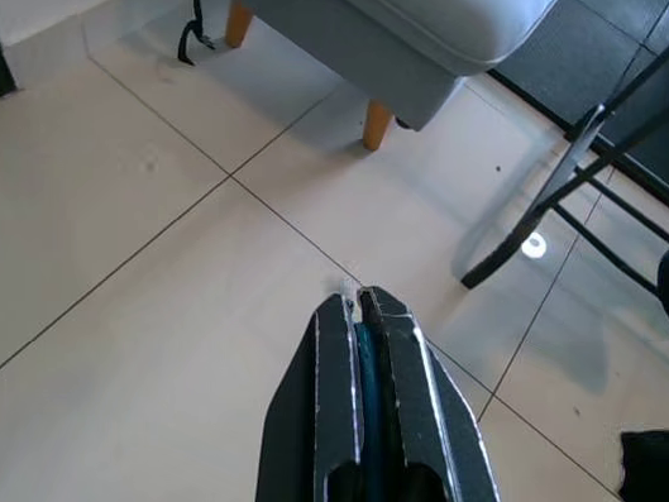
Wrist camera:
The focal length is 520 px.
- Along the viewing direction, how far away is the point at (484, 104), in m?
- 1.170 m
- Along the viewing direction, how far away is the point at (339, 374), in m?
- 0.077 m
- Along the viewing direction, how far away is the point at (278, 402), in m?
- 0.079 m
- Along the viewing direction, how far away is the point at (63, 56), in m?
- 0.893 m
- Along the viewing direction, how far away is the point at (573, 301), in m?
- 0.960 m
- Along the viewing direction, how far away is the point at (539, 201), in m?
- 0.895 m
